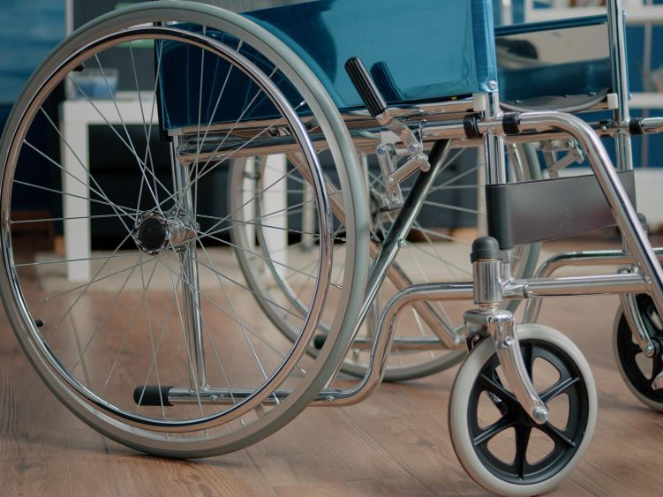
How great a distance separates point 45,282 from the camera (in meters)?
2.77

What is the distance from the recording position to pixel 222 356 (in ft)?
6.00

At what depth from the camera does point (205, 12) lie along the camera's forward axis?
1.10 m

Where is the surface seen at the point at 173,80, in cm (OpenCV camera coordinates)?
(-21, -22, 128)

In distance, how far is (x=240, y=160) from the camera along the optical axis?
1.63 meters

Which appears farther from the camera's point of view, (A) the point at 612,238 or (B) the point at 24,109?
(A) the point at 612,238

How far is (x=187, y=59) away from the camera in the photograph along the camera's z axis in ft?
4.14

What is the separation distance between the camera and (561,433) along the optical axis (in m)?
1.05

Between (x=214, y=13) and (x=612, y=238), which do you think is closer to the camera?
(x=214, y=13)

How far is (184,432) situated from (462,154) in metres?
2.38

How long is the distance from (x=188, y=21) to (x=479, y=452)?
0.58 metres

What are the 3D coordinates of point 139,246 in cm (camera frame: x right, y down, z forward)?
(-24, 0, 123)

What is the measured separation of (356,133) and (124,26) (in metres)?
0.31

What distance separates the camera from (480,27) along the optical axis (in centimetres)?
102

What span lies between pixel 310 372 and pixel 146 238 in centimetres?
30

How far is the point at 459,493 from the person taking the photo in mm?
1082

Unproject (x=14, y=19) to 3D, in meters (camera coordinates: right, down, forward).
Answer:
(-1.39, -1.00, 4.25)

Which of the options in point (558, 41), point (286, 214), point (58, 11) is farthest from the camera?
point (58, 11)

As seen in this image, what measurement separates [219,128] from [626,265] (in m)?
0.60

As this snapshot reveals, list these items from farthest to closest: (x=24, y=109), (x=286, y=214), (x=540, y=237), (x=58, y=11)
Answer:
(x=58, y=11) > (x=286, y=214) > (x=24, y=109) > (x=540, y=237)

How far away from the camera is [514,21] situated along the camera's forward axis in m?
4.28

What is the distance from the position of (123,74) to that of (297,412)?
326cm
